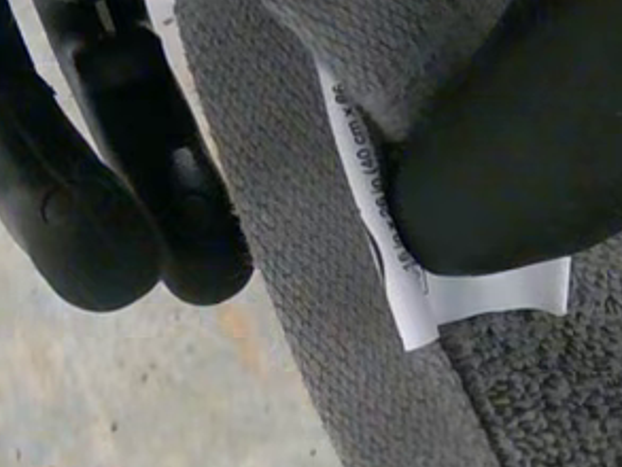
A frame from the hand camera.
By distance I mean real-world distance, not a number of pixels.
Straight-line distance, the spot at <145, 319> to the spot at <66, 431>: 9 centimetres.
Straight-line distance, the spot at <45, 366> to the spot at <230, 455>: 15 centimetres.
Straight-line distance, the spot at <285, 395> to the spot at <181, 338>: 9 centimetres.
